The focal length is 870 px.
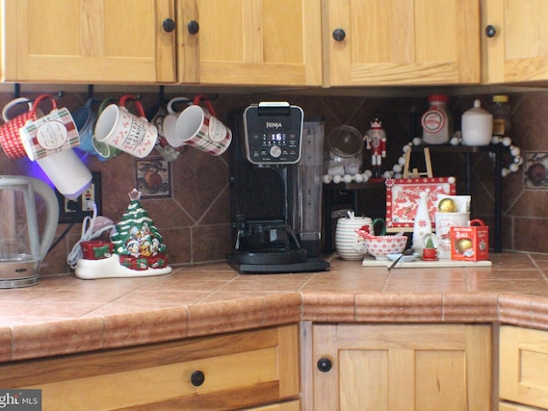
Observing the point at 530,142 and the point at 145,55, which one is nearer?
the point at 145,55

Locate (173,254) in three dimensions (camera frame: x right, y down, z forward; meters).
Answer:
(-0.28, 0.14, 2.48)

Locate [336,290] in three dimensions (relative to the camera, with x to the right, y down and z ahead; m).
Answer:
(0.14, 0.19, 1.98)

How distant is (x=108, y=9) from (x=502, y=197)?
1.31 metres

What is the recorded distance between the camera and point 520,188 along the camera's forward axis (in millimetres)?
2612

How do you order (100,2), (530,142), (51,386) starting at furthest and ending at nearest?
(530,142) → (100,2) → (51,386)

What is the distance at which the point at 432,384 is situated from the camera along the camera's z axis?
1.94 m

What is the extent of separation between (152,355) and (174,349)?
0.05m

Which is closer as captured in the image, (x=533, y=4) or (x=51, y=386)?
(x=51, y=386)

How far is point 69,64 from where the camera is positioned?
2.00 metres

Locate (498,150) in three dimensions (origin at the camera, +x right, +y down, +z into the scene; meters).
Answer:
(0.66, -0.16, 2.55)

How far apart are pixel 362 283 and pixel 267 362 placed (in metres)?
0.31

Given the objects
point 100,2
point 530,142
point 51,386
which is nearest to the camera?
point 51,386

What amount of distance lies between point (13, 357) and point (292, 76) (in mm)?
1026

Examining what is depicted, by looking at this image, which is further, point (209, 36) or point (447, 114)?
point (447, 114)

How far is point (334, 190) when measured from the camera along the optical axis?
263cm

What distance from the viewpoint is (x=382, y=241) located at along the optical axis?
235cm

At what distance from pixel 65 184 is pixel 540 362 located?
4.02 ft

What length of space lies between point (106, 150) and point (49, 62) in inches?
13.4

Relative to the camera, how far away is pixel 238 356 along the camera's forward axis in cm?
188

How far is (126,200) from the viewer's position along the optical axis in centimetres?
240

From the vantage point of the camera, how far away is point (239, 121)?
2.32m

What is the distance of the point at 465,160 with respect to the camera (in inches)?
105
